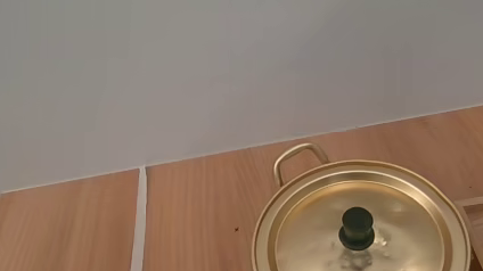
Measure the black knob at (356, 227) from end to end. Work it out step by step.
True size ≈ 3.4 cm
Opposite edges: (356, 207), (356, 249)
Size in the image = 249 - 207 = 42 px
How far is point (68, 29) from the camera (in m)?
0.39
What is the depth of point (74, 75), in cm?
43.1
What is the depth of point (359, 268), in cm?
33.5
